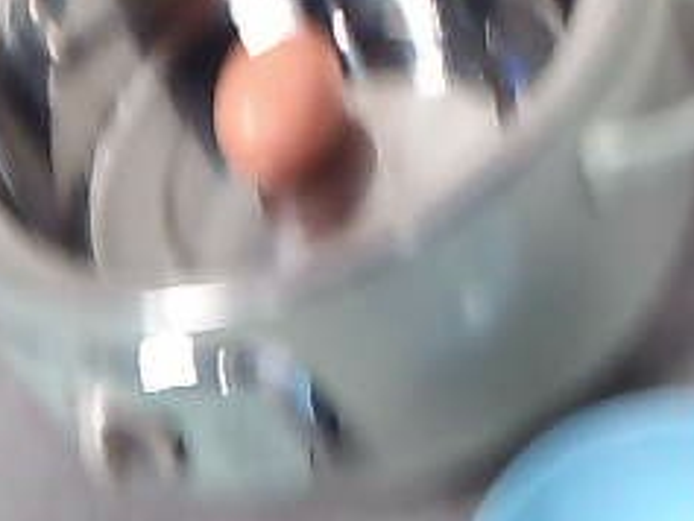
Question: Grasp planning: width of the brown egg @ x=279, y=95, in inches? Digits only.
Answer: 1.8

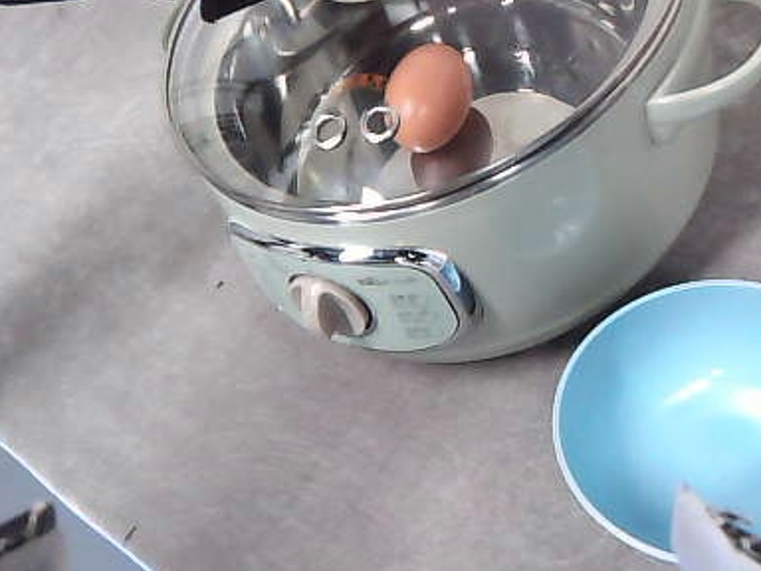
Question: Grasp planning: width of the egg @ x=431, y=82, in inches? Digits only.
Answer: 1.7

